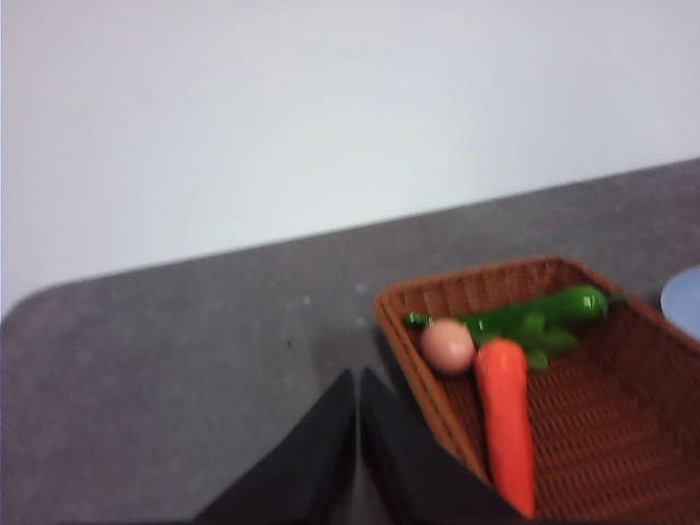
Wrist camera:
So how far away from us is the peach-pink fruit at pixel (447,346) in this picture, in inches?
Maybe 15.4in.
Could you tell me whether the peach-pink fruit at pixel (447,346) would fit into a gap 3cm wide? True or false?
False.
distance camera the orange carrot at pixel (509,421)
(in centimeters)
The orange carrot at pixel (509,421) sits about 32.1cm away.
